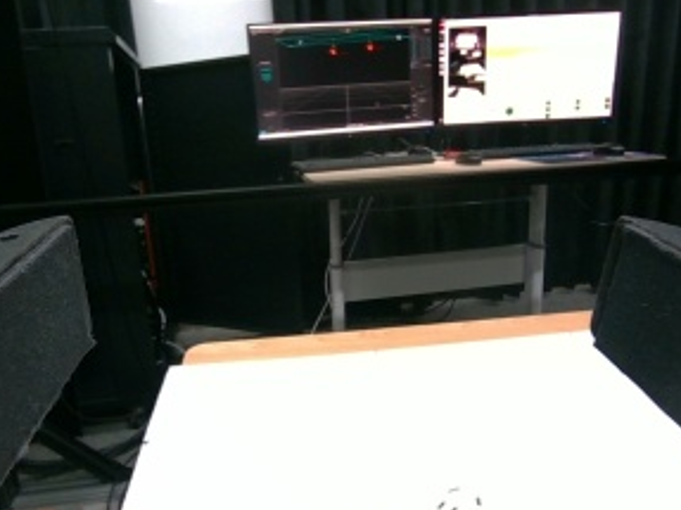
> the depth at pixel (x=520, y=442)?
37 centimetres.
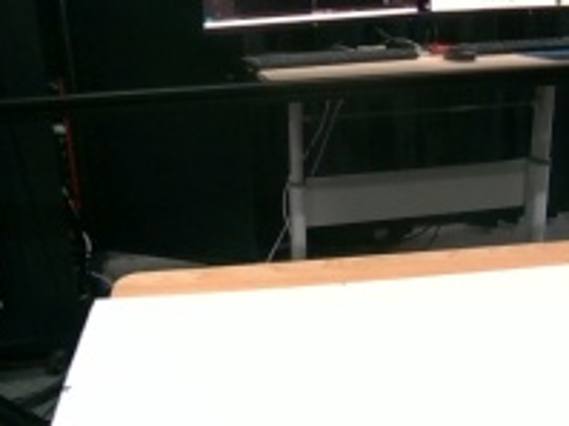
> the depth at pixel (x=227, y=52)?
191 centimetres.
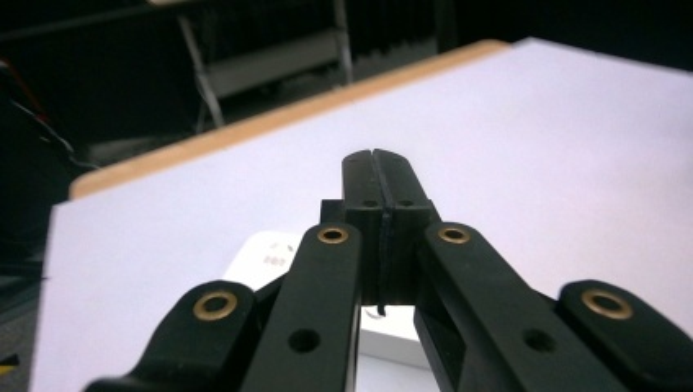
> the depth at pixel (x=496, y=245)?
30 centimetres.
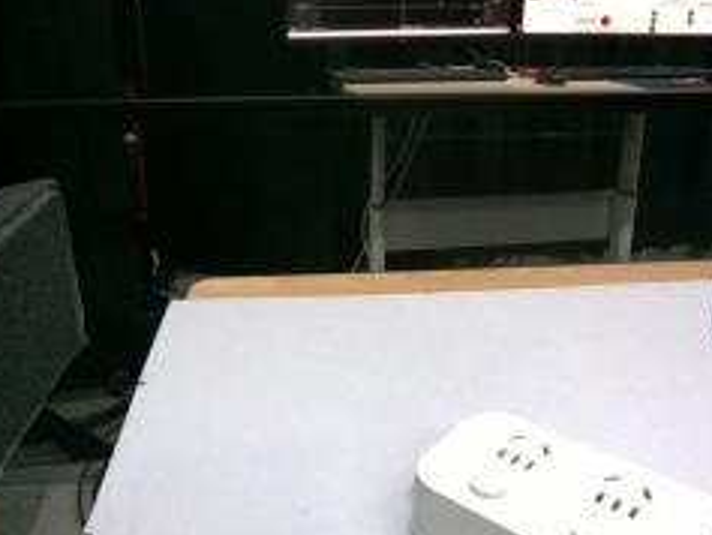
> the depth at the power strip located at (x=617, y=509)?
26 centimetres.
